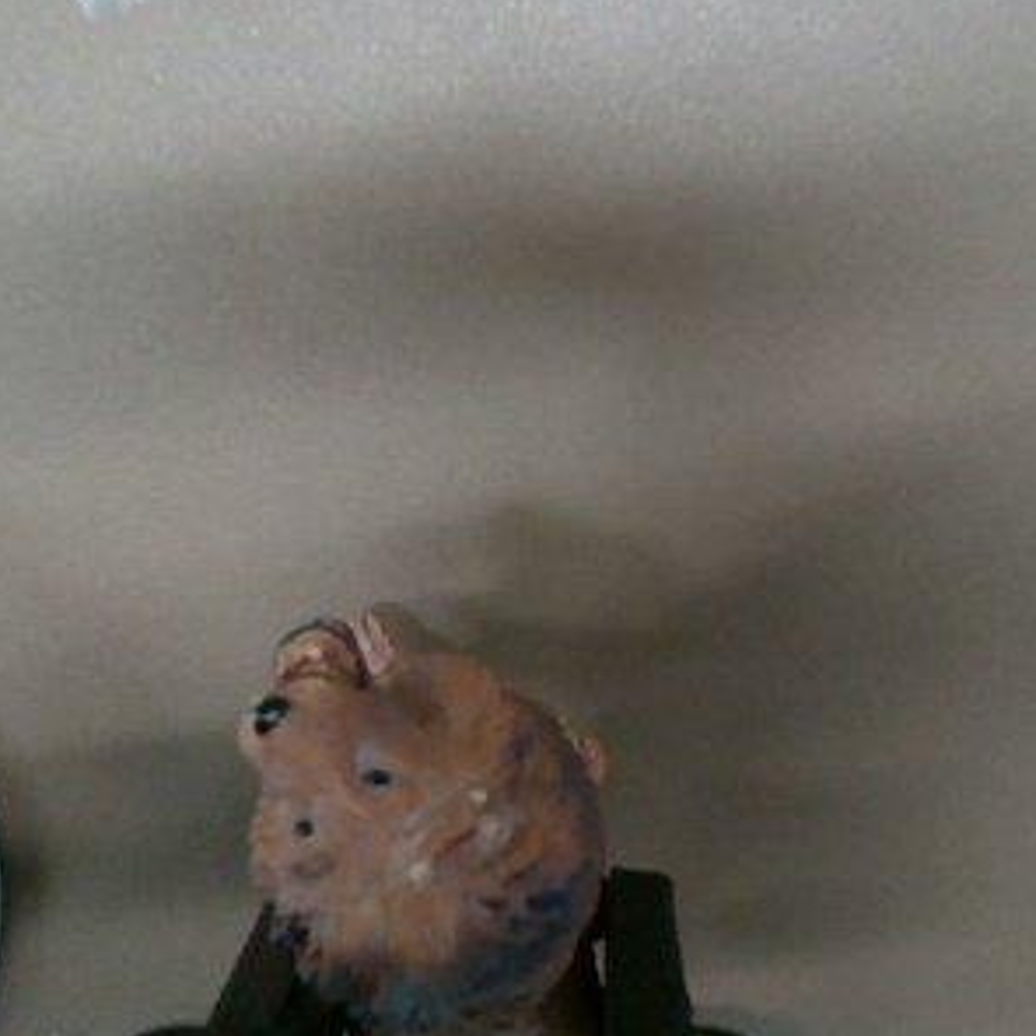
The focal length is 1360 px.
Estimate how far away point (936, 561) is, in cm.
18.6
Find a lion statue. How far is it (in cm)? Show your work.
Pixel: (428, 904)
Opposite edges: (295, 941), (589, 930)
Apparent span = √((589 − 295)² + (941 − 930)²) = 294 px
Physical span ≈ 2.9 cm
Distance = focal length × physical span ÷ apparent span = 1360 × 2.9 ÷ 294 = 13.4 cm
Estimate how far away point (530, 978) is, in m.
0.131
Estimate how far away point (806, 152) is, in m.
0.171
